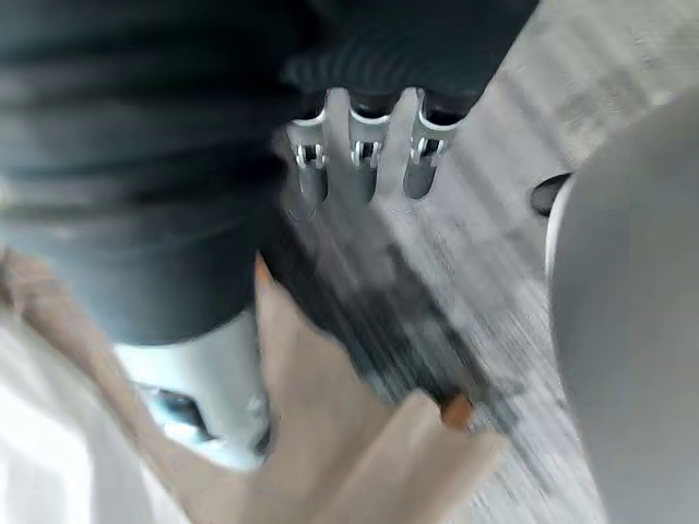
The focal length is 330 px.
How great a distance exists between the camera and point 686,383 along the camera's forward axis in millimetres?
93

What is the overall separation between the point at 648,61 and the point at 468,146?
0.246 meters

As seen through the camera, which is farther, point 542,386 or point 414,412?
point 542,386

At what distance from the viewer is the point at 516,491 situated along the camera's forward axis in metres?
0.612

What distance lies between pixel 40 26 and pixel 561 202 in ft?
0.562

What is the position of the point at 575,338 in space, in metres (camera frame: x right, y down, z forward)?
(0.086, 0.024, 0.122)

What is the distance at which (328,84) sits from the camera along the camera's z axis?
0.215ft

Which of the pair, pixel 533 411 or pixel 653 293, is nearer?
pixel 653 293

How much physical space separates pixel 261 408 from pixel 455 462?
477mm

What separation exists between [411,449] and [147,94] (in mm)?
502

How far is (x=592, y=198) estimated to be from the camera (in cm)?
12.8

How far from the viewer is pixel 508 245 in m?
0.558

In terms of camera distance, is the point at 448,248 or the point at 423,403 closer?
the point at 423,403

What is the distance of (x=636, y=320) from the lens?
4.14 inches

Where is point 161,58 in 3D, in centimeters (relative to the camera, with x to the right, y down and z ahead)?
(-2.2, -2.7, 4.1)

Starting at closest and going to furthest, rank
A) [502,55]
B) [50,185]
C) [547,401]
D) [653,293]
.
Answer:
[50,185] → [502,55] → [653,293] → [547,401]

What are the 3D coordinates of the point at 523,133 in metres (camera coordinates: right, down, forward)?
(0.290, -0.224, 0.523)

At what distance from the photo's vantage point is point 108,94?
41 millimetres

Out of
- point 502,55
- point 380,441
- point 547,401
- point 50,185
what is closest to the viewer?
point 50,185

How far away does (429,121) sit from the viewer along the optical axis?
0.119 meters

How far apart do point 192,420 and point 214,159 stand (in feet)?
0.225

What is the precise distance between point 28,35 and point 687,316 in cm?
15.4

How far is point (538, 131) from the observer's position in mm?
511
